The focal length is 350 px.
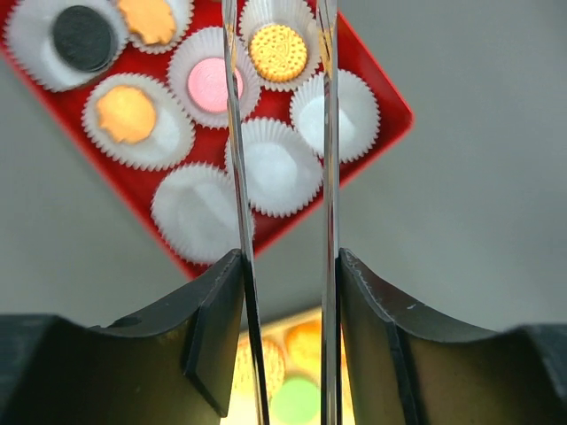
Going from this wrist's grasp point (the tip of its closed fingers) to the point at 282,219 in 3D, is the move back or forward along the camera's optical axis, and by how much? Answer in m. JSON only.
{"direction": "forward", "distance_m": 0.128}

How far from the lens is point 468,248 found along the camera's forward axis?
0.32m

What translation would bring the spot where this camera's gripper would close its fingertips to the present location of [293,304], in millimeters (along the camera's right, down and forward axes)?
(4, 59, 148)

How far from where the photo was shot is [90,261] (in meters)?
0.27

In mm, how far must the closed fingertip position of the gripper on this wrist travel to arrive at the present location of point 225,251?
140

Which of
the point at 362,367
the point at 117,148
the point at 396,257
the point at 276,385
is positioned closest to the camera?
the point at 362,367

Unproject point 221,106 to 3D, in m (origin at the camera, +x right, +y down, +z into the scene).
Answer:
(-0.055, -0.087, 0.281)

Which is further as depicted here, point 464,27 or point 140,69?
point 464,27

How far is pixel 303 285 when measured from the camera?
29.9cm

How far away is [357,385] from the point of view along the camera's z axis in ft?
0.34

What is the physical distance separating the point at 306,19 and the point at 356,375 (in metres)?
0.27

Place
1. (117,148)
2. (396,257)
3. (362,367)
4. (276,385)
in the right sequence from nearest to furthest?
(362,367), (117,148), (276,385), (396,257)

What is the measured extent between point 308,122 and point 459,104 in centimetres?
14.9

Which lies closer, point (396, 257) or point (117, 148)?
point (117, 148)

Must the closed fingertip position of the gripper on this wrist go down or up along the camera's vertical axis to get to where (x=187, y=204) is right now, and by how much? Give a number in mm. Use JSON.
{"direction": "up", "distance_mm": 26}

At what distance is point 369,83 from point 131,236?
226 mm

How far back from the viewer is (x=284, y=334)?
289mm

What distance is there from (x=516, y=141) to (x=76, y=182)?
1.308ft

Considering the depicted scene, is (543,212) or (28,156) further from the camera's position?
(543,212)

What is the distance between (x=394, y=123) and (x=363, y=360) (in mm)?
219

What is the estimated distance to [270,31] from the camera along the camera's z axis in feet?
0.94

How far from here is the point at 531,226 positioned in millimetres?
335

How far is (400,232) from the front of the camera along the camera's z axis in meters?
0.31

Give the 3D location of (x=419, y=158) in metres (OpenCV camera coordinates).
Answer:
(0.121, -0.051, 0.318)

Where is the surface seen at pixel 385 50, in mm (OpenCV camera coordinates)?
(90, -150, 315)

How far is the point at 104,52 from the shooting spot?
259 mm

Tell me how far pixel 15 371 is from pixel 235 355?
99 mm
